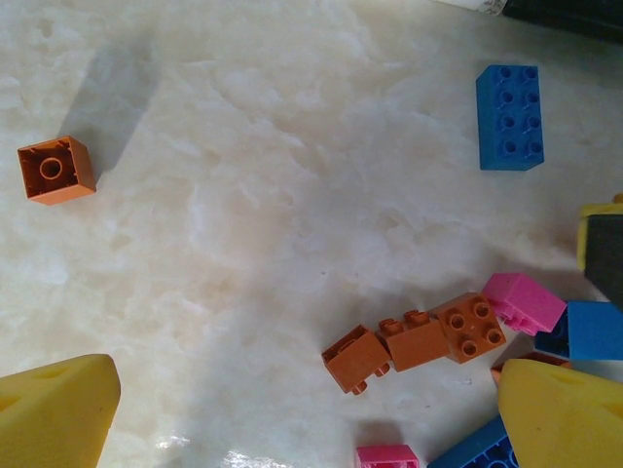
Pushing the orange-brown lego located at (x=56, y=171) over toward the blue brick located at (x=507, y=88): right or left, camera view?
Right.
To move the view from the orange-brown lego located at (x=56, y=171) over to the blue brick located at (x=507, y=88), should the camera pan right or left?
Right.
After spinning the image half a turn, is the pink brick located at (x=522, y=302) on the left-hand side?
Yes.
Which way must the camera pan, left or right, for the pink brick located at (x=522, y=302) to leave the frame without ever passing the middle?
Left.
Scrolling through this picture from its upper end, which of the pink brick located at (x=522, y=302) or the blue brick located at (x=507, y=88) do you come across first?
The blue brick.
